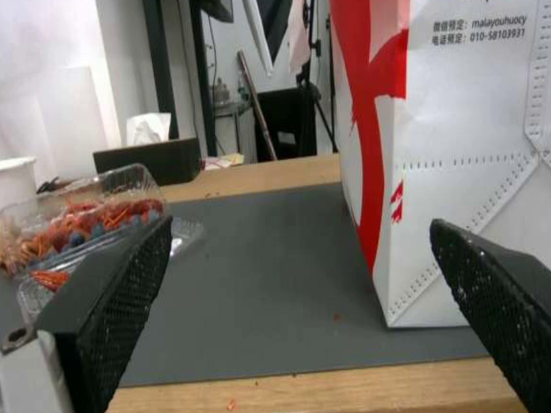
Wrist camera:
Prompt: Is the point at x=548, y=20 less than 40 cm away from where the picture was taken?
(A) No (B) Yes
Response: B

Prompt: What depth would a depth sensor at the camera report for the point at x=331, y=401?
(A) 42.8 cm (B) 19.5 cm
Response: B

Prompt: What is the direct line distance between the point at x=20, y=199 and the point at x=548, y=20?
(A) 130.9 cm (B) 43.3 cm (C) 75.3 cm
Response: C

